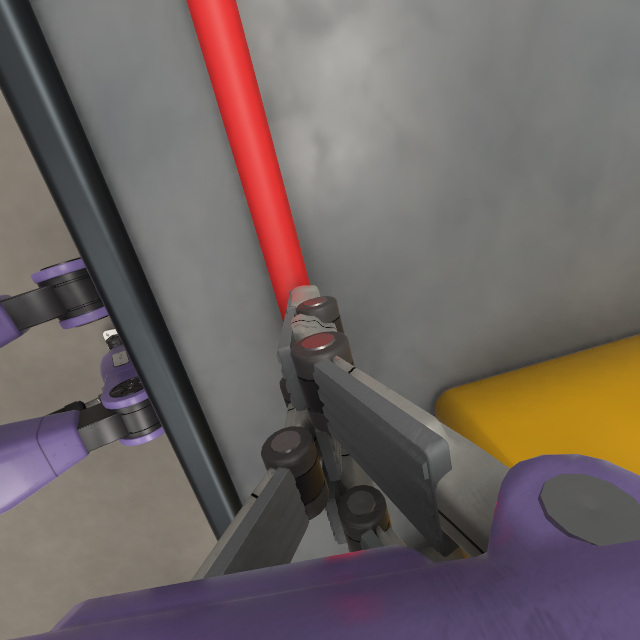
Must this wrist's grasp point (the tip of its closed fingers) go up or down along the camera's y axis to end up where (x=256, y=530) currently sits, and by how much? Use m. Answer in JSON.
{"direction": "down", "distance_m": 0.021}

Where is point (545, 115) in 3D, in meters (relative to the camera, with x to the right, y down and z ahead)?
(0.105, -0.095, 0.153)

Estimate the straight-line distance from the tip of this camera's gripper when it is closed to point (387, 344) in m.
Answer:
0.052

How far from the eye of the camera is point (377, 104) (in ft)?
0.472

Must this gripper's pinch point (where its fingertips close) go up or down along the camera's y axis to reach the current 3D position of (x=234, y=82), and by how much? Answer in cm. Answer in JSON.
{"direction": "up", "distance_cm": 11.2}

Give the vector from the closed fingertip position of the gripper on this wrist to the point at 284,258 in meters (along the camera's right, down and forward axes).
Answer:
(-0.016, -0.051, -0.002)

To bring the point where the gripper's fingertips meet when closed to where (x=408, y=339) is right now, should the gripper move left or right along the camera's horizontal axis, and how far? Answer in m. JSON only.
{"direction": "right", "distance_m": 0.048}

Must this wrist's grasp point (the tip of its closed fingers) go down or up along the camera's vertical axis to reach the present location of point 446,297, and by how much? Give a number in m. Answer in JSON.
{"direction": "up", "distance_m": 0.036}

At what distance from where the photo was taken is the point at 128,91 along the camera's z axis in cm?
13.3

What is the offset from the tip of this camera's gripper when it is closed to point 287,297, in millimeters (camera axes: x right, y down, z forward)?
(-15, -34, 4)

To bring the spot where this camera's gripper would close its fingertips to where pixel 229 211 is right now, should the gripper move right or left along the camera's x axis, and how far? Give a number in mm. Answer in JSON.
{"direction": "left", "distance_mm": 42}

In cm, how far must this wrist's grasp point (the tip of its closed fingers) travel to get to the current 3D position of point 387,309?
5.5

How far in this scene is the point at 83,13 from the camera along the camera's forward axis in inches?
4.89

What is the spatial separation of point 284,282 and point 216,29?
94 millimetres

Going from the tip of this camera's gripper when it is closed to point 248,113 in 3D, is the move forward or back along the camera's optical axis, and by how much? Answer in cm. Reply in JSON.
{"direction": "back", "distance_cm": 2.0}

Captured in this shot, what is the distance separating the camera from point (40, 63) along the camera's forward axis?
0.398 ft

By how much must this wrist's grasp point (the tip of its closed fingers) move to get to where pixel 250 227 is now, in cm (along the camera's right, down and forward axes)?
(-3.3, -6.8, 0.9)

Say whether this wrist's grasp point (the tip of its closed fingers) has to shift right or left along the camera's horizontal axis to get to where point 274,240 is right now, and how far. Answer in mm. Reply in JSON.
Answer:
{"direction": "left", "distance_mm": 20}
